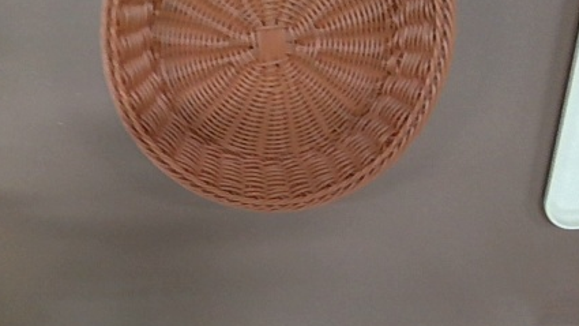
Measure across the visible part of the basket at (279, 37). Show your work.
True size ≈ 28.9 cm
Edge pixels: (104, 59), (448, 59)
Size in the image = 448 − 104 = 344 px
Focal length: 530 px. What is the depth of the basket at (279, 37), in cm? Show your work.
Depth = focal length × true size / size in the image = 530 × 28.9 / 344 = 44.5 cm
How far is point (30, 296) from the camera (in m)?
0.619
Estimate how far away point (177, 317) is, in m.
0.626
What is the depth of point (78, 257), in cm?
59.4
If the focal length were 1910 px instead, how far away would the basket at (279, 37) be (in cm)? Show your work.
Depth = focal length × true size / size in the image = 1910 × 28.9 / 344 = 160.5 cm
